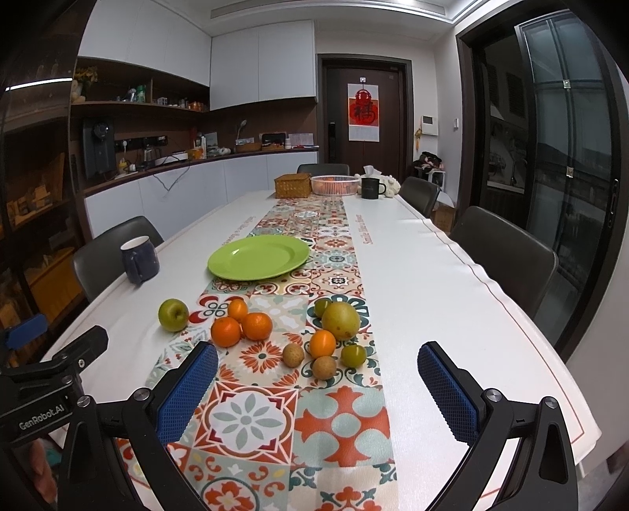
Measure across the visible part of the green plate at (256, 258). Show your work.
Physical span ≈ 21.9 cm
Opposite edges: (207, 264), (309, 251)
Span in pixels = √((309 − 207)² + (264 − 251)²) = 103 px
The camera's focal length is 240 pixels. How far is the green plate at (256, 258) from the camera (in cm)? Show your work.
Distance = focal length × physical span / span in pixels = 240 × 21.9 / 103 = 51.0 cm
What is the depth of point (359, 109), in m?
2.145
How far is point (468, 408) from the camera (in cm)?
6.1
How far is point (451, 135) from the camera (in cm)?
173.2
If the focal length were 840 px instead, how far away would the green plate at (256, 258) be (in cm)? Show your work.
Distance = focal length × physical span / span in pixels = 840 × 21.9 / 103 = 178.6 cm
